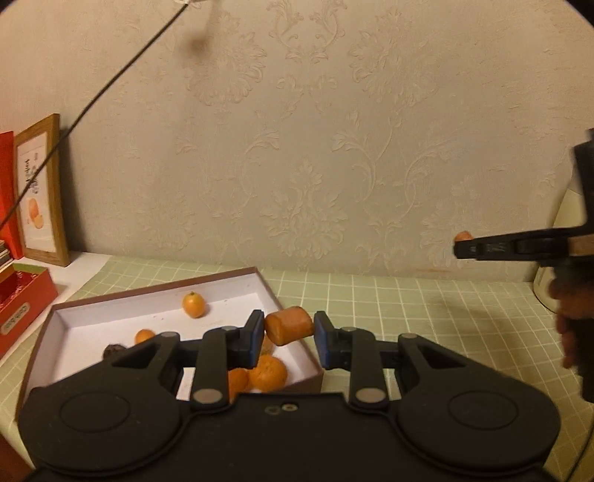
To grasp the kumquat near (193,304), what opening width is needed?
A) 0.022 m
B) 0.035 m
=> B)
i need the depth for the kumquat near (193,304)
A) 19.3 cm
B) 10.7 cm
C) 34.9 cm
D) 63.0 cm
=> C)
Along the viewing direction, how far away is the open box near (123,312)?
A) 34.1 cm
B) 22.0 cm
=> A)
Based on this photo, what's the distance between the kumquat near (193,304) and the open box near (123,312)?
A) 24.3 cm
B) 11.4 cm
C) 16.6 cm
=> B)
